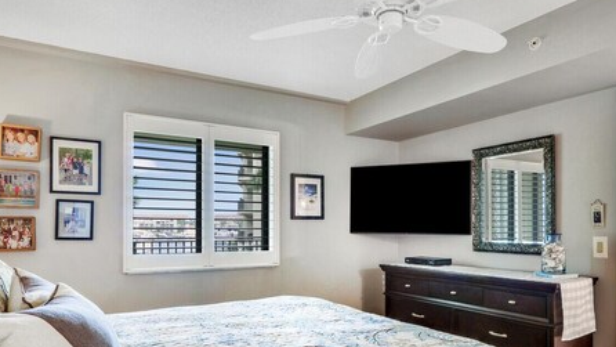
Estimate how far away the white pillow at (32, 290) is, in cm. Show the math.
Edges: (8, 290), (57, 290)
True size ~ 16.6 cm
Apparent size = 57 - 8 = 49 px
Focal length ~ 440 px
Depth = focal length * true size / apparent size = 440 * 16.6 / 49 = 149.1 cm
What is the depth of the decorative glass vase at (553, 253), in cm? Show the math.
Edges: (553, 233), (553, 274)
True size ~ 29.2 cm
Apparent size = 274 - 233 = 41 px
Depth = focal length * true size / apparent size = 440 * 29.2 / 41 = 313.4 cm
